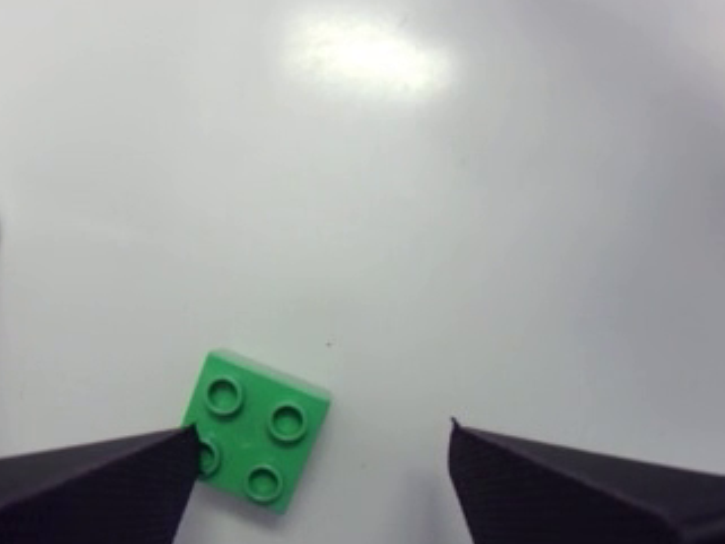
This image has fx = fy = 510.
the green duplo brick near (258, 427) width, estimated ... 3.1 cm.
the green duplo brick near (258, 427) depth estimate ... 12.0 cm.
